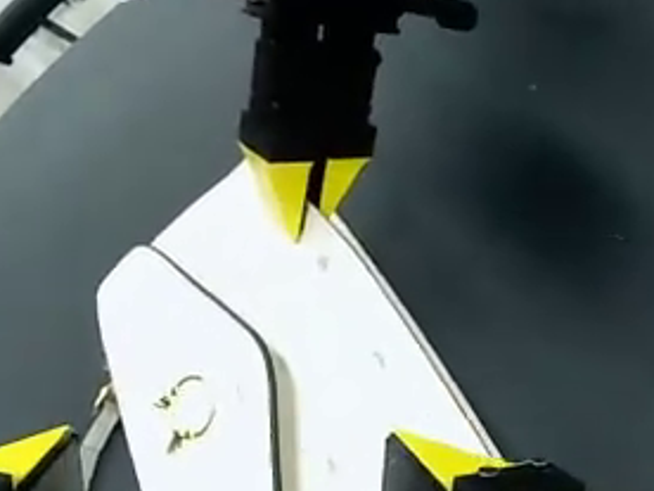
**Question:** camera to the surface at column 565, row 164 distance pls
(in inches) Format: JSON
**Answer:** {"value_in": 9.5}

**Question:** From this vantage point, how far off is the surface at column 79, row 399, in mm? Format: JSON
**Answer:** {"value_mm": 286}

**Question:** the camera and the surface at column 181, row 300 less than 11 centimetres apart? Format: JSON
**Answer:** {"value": false}

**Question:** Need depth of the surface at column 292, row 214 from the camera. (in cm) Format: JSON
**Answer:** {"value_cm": 20.3}

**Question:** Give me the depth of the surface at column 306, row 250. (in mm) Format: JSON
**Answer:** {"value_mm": 204}

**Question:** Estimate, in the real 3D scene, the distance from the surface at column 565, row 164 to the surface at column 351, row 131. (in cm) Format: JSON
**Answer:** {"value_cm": 12.4}

